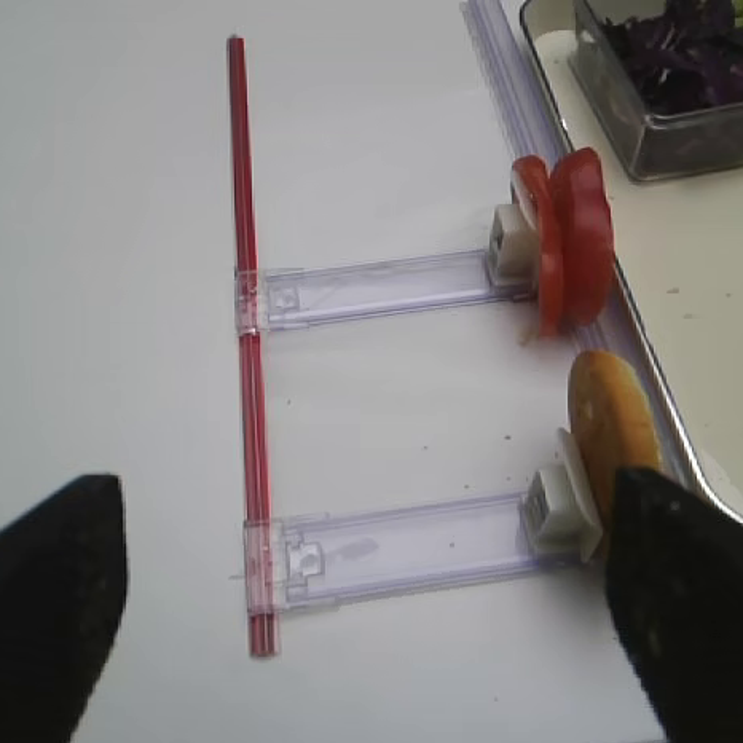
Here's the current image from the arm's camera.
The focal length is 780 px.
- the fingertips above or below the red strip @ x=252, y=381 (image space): below
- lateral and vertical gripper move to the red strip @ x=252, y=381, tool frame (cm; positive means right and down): (-5.0, 8.0)
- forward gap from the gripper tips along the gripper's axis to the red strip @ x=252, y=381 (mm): 236
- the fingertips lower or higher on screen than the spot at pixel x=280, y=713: higher
